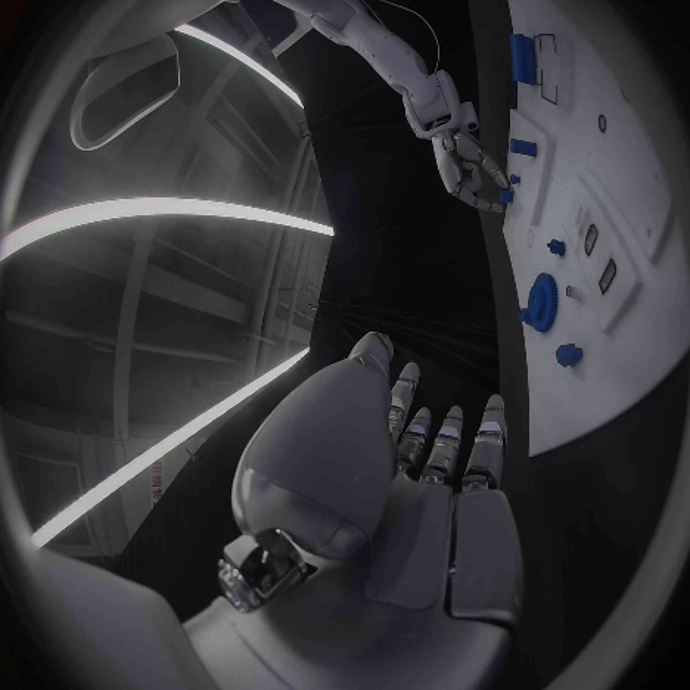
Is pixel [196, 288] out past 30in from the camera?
Yes.
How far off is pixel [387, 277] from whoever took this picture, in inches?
55.6in.
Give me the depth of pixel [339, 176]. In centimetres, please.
135.5cm.
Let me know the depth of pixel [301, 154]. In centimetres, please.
293.4cm.
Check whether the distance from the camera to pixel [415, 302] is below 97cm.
No.
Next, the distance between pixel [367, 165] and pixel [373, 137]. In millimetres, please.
168mm.
